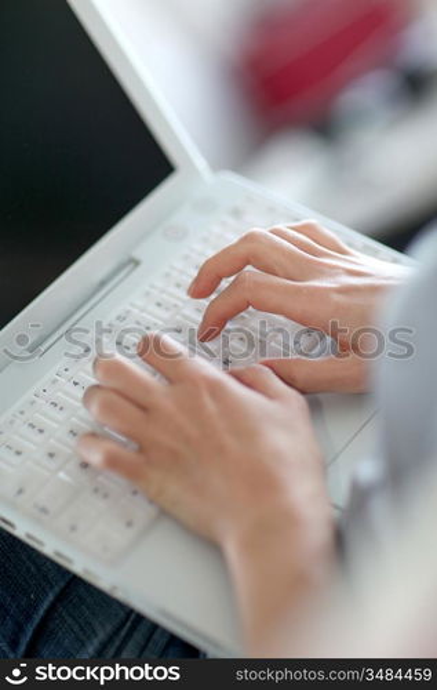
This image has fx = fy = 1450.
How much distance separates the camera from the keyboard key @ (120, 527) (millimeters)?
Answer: ~723 millimeters
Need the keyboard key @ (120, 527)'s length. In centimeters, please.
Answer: ~3.8 centimeters
